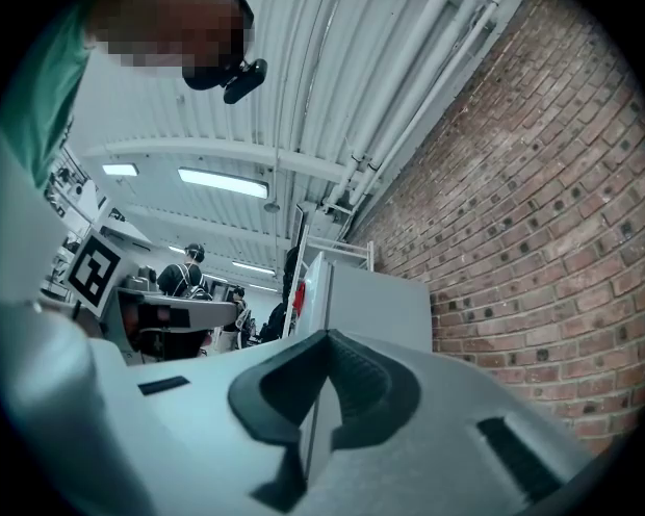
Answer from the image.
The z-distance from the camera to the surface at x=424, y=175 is eighty-eight centimetres.
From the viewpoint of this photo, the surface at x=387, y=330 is fifty-three centimetres away.
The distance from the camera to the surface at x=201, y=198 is two hundred forty-three centimetres.
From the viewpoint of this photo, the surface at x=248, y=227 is three hundred fourteen centimetres away.
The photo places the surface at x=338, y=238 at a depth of two hundred twenty-five centimetres.
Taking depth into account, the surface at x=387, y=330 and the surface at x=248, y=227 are three hundred thirty-two centimetres apart.
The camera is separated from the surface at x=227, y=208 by two hundred sixty-six centimetres.
